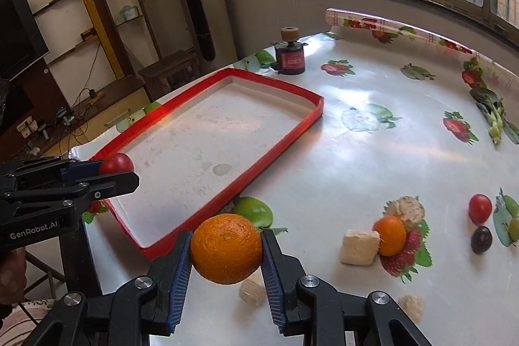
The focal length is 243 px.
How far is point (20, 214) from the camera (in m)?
0.11
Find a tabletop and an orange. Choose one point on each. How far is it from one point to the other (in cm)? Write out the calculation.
Tabletop: pixel (368, 155), depth: about 25.7 cm
Orange: pixel (226, 248), depth: about 10.2 cm
Offset in the image plane: about 18.3 cm
Depth offset = 25.7 - 10.2 = 15.5 cm
Total distance = sqrt(offset in the image plane^2 + depth offset^2) = sqrt(18.3^2 + 15.5^2) = 24.0 cm
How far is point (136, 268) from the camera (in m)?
0.22
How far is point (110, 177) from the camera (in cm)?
17.9
